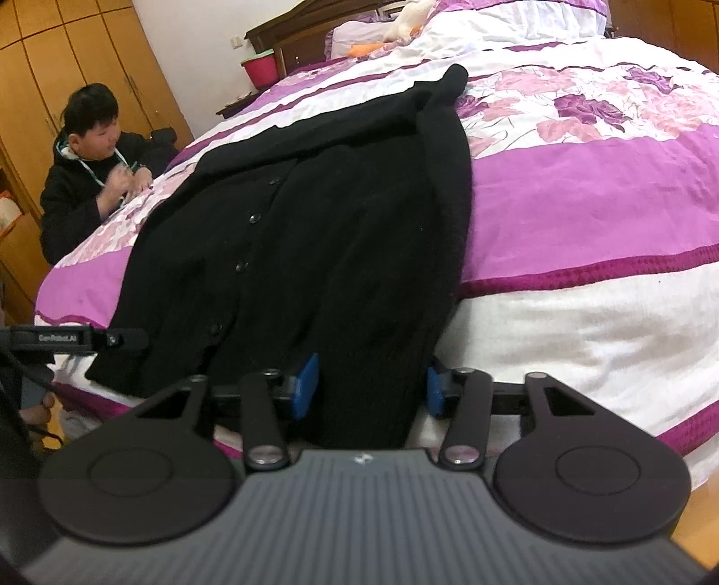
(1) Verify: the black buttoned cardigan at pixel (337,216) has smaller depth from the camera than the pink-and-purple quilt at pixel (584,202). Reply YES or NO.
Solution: NO.
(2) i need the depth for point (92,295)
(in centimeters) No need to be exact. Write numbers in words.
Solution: Thirty-five centimetres.
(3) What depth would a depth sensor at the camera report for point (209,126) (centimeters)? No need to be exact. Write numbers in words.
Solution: Two hundred fifty-five centimetres.
